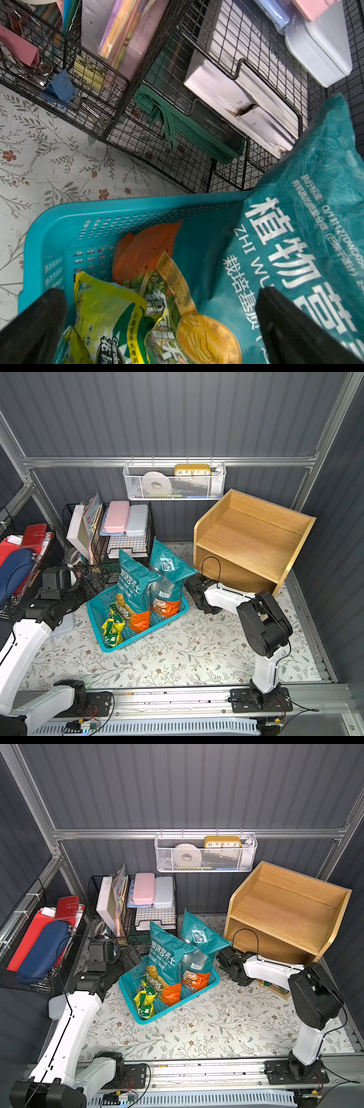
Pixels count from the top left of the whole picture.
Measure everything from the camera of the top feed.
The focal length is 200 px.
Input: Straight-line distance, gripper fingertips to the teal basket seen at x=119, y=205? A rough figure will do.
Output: 12 cm.
